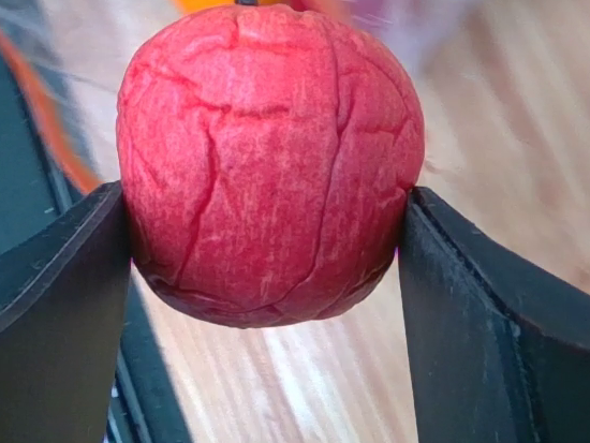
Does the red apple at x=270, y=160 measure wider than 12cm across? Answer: no
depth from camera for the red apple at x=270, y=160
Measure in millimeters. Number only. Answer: 118
